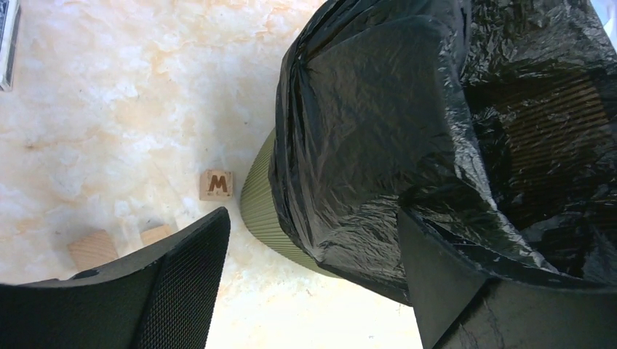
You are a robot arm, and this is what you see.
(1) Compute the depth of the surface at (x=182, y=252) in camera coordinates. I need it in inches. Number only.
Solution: 3.8
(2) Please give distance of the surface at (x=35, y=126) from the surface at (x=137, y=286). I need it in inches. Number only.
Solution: 12.5
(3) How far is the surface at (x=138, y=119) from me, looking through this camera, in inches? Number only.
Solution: 13.4
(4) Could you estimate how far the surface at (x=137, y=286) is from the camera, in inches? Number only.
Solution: 2.9
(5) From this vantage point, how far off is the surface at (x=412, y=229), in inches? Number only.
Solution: 4.9
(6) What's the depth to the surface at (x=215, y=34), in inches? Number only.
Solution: 16.2
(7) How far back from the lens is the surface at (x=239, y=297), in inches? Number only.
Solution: 13.8
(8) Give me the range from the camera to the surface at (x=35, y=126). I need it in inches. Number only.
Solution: 11.5
